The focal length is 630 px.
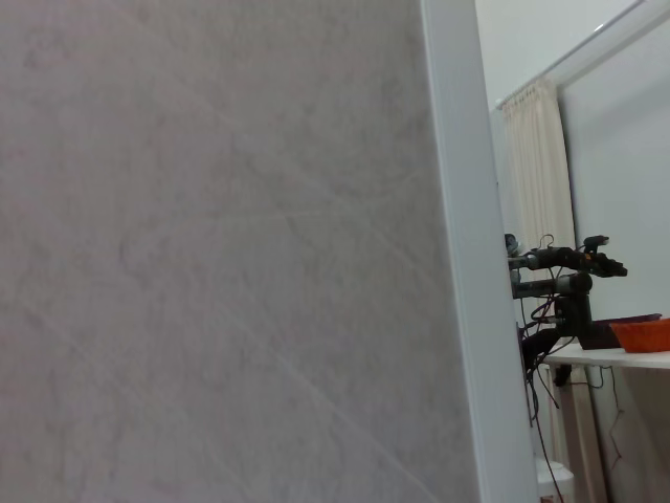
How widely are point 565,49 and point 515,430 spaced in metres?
3.156

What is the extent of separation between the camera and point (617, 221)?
3.113m

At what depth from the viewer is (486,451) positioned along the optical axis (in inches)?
25.89

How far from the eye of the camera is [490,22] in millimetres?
4173

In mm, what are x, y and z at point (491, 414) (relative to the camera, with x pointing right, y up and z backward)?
(156, -168, -664)

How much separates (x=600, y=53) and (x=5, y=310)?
3.237 metres

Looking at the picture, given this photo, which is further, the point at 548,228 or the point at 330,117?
the point at 548,228

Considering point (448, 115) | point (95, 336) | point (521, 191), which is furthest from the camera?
point (521, 191)

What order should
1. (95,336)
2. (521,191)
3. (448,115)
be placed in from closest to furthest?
(95,336), (448,115), (521,191)

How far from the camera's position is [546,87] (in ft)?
11.722

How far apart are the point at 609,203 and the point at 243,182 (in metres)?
2.899

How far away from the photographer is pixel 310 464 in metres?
0.631

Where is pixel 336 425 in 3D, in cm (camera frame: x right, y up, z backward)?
(-0.5, -17.5, -64.1)

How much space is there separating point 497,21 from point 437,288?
3828 mm

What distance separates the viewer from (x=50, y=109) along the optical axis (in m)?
0.615

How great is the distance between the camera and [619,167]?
3097mm

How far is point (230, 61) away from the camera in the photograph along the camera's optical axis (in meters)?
0.657

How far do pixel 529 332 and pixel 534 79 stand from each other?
1946 millimetres

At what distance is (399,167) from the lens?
688 millimetres

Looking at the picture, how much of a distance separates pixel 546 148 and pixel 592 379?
1.263 m

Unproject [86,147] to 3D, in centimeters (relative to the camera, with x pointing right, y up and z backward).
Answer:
(-24.7, 10.2, -61.9)

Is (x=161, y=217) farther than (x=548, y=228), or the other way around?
(x=548, y=228)
